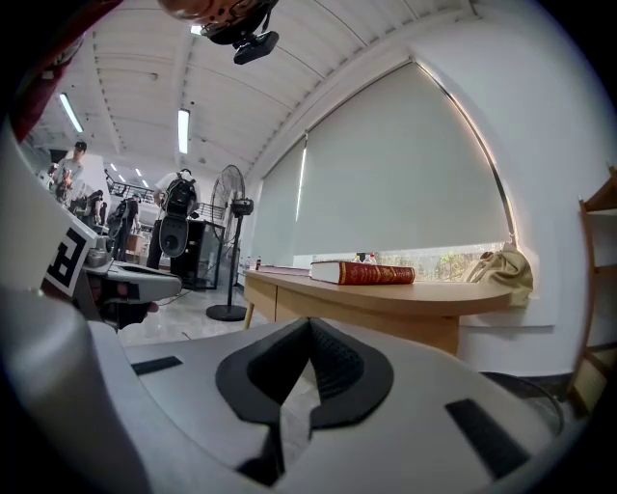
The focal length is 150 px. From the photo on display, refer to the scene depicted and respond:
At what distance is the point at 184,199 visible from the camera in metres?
1.343

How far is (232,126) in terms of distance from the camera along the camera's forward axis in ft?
6.977

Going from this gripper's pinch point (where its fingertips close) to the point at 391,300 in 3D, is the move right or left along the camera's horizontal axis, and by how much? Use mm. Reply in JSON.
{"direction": "right", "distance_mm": 99}

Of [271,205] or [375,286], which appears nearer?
[375,286]

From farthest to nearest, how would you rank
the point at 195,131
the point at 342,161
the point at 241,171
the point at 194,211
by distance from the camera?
the point at 241,171, the point at 195,131, the point at 194,211, the point at 342,161

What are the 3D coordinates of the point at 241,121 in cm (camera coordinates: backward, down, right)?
(-202.2, -224.1, -124.9)

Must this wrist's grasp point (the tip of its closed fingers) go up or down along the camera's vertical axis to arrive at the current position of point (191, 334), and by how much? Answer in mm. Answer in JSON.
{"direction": "down", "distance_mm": 553}

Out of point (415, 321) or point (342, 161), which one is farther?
point (342, 161)

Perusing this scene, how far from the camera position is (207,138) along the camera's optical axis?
2.301 meters

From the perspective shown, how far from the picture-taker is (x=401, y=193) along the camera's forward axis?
83.1 cm

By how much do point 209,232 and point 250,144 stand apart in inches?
80.45

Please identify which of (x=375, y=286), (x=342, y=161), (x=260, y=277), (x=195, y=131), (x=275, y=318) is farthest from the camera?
(x=195, y=131)

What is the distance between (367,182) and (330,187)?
1.417ft

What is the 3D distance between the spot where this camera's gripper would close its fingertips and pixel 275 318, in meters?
0.341

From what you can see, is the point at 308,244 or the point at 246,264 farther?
the point at 246,264

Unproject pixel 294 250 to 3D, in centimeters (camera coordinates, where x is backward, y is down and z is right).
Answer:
(-170.4, 6.4, -18.9)

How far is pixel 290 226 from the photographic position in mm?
1860

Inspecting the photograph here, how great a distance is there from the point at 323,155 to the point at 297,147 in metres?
0.917

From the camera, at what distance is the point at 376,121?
40.29 inches

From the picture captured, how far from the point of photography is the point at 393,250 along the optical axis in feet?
2.726

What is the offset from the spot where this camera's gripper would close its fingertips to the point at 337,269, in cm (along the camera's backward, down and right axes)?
(-19.7, -0.1, 6.5)

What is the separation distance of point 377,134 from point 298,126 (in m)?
1.547

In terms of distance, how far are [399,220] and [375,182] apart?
363 mm

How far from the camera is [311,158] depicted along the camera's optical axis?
174.0 centimetres

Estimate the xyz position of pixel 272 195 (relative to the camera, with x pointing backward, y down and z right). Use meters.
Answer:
(-2.596, -0.925, -0.713)

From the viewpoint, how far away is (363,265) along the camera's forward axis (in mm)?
323

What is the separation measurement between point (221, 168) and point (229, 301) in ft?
12.285
